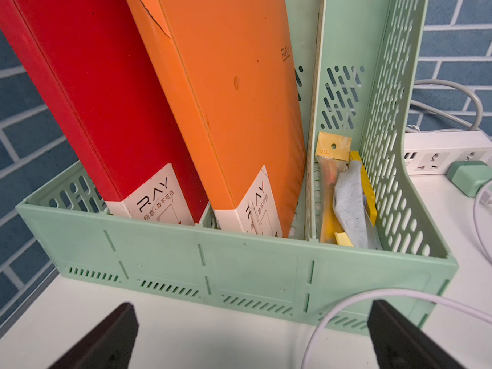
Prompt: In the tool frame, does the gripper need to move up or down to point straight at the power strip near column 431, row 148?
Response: down

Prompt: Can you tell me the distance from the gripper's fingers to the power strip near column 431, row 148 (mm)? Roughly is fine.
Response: about 344 mm

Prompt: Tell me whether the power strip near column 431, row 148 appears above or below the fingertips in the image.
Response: above

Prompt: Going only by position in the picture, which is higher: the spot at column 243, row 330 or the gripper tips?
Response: the gripper tips

